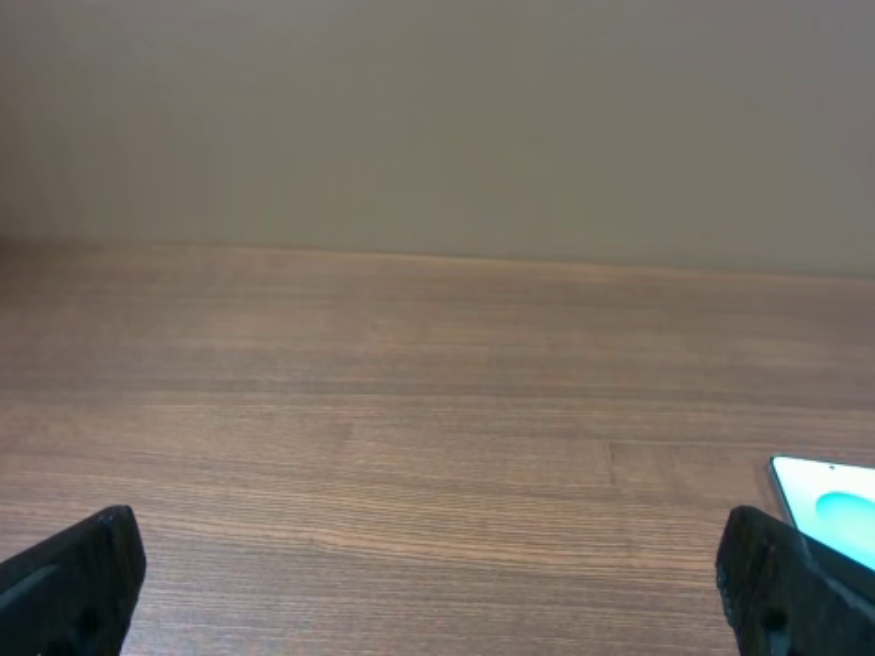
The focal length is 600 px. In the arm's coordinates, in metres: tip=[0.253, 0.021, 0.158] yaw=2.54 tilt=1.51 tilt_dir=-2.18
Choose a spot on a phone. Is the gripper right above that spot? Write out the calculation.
Phone: pixel (848, 502)
Going straight down, the gripper lands: below the picture
Gap right in the picture ~ 0.233 m
Gap up in the picture ~ 0.172 m
Picture right, in the arm's axes = (cos(yaw), sin(yaw)) = (cos(2.54), sin(2.54)) = (-0.824, 0.566)
Picture up, in the arm's axes = (-sin(yaw), cos(yaw)) = (-0.566, -0.824)
Move = gap right * picture right + gap up * picture up = 0.233 * (-0.824, 0.566) + 0.172 * (-0.566, -0.824) = (-0.289, -0.010) m
Goal = tip + move = (0.253, 0.021) + (-0.289, -0.010) = (-0.036, 0.011) m
Length of the move = sqrt((-0.289)**2 + (-0.010)**2) = 0.289 m
Lined up (within 0.02 m)? 0.289 >= 0.02, so no
